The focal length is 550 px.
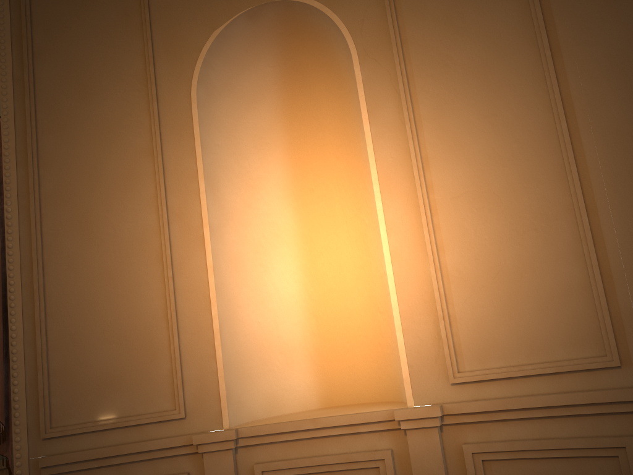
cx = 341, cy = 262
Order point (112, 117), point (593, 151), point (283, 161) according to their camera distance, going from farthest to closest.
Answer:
point (283, 161) → point (112, 117) → point (593, 151)

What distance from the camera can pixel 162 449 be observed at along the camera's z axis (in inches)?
107

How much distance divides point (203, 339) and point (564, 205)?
72.5 inches

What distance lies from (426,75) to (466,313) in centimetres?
117

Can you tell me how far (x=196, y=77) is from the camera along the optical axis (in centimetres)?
305

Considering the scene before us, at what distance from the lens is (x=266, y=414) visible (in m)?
3.01

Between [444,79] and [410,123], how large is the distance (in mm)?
258

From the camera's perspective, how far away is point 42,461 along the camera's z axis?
264 cm

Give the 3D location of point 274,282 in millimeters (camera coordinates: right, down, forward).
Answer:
(-392, 114, 3208)

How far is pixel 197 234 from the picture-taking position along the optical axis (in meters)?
2.91

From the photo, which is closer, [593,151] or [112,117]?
[593,151]

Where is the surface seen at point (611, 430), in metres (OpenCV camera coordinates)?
(1.06, 0.66, 2.15)

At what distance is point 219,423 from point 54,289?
1.10m

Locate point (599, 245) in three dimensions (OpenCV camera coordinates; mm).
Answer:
(1040, -69, 2214)

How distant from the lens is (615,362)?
2137 mm

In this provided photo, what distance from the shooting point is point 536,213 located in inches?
93.1

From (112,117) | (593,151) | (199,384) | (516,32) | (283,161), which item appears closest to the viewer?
(593,151)

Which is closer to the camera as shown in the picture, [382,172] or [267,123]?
[382,172]

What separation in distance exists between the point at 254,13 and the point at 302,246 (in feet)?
4.44

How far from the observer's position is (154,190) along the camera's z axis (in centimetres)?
296

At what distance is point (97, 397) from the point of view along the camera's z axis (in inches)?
109

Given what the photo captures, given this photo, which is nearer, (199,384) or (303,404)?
(199,384)

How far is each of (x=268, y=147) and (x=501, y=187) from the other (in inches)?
60.2
